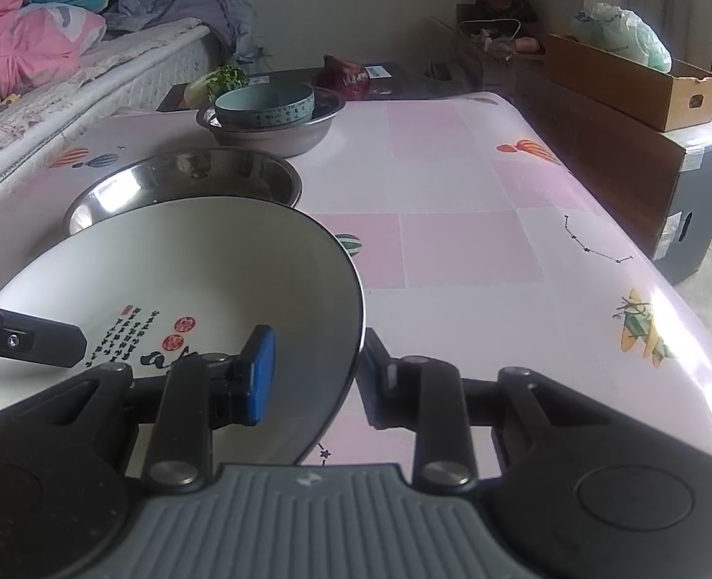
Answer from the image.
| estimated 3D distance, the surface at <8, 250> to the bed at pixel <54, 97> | 0.478 m |
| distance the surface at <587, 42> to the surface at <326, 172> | 0.932 m |
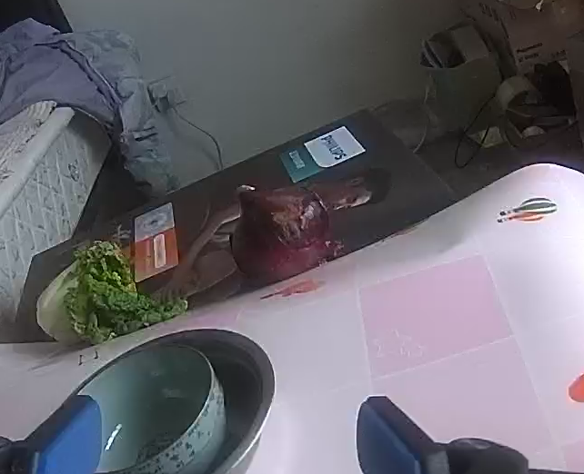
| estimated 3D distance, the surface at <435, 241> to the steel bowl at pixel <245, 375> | 0.212 m |
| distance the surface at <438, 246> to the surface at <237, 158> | 1.520 m |
